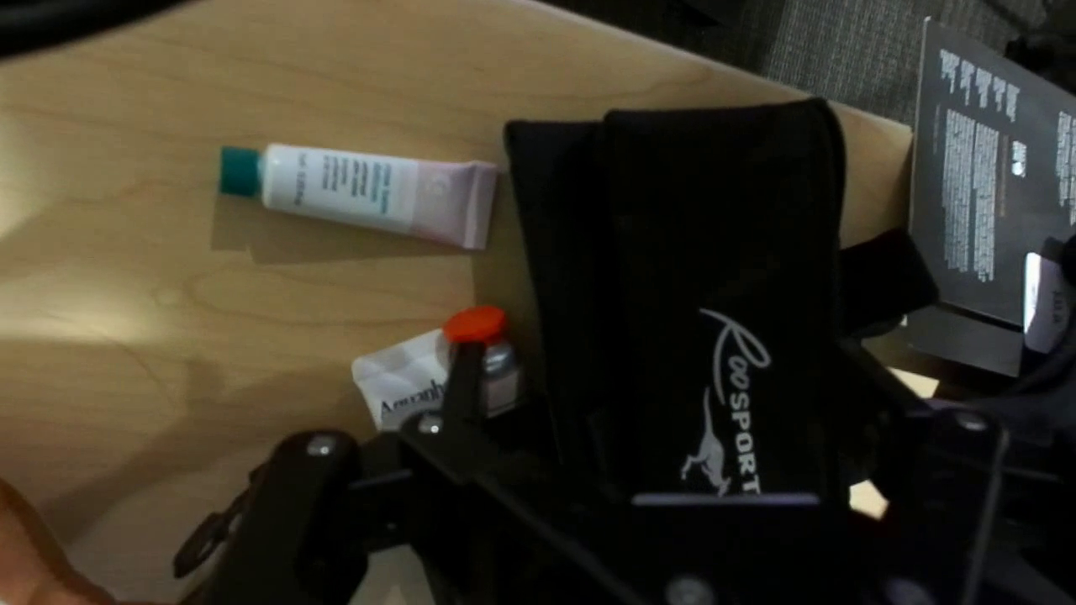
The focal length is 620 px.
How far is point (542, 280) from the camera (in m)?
0.163
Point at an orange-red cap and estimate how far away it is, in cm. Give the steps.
Pixel: (476, 323)
Endpoints: (442, 326), (508, 326)
Apparent span = 508 − 442 = 66 px
Actual span ≈ 1.8 cm
Depth = focal length × actual span / apparent span = 620 × 1.8 / 66 = 16.9 cm
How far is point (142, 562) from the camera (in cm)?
16.6
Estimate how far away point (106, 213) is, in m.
0.148
